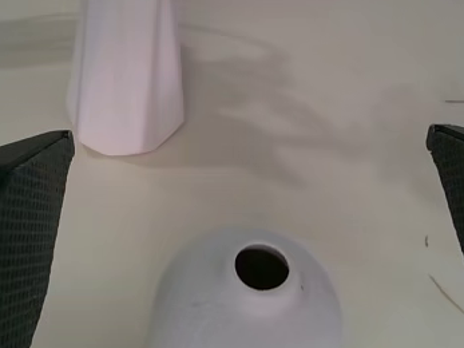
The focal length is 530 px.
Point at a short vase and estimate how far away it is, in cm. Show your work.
Position in the image: (244, 327)
Endpoints: (150, 324), (341, 324)
Apparent size = 341 - 150 = 191 px
Actual size ≈ 6.5 cm
Distance = focal length * actual size / apparent size = 530 * 6.5 / 191 = 18.0 cm
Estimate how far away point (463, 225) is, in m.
0.09
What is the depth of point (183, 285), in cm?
17.6
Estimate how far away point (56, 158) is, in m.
0.09
